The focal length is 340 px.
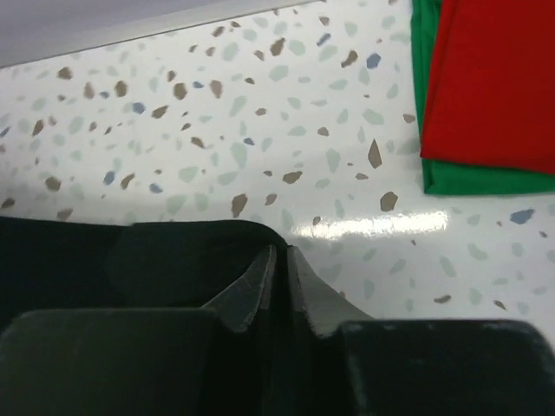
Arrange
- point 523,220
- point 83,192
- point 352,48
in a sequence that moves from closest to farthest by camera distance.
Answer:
point 523,220 < point 352,48 < point 83,192

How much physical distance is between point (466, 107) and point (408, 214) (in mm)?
98

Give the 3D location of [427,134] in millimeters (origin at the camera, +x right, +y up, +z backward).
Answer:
(111, 61, -263)

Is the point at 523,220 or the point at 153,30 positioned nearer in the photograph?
the point at 523,220

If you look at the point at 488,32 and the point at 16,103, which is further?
the point at 16,103

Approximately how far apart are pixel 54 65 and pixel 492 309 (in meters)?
0.52

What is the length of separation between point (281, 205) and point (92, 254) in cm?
19.1

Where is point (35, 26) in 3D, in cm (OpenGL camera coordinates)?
(-28.7, 21.6, -38.9)

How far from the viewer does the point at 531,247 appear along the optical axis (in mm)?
283

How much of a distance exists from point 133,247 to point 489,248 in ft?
1.06

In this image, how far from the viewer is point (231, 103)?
1.131 ft

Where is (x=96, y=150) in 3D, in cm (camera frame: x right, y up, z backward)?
(-20.4, 6.9, -36.8)

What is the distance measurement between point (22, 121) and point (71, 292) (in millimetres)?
220

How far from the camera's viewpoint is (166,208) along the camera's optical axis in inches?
13.65

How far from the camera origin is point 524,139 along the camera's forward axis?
24.4 cm

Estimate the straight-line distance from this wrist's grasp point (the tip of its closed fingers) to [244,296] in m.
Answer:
0.05

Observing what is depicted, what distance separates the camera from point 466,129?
25.5 centimetres

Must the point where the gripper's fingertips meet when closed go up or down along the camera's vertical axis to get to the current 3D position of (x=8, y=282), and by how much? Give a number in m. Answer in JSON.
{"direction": "down", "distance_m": 0.049}

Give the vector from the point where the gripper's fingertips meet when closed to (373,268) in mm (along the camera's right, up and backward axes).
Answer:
(81, -31, -156)

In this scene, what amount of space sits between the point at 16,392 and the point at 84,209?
0.39m

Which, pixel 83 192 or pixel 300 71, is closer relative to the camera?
pixel 300 71

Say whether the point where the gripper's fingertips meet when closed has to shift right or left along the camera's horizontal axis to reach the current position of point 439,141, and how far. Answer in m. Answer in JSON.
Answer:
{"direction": "right", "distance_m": 0.120}

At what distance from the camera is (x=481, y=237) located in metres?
0.29

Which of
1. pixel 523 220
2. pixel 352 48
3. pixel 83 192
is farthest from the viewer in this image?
pixel 83 192

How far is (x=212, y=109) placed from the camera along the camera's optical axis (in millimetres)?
348

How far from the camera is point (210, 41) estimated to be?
0.36 metres

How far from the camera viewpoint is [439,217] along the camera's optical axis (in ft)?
0.98
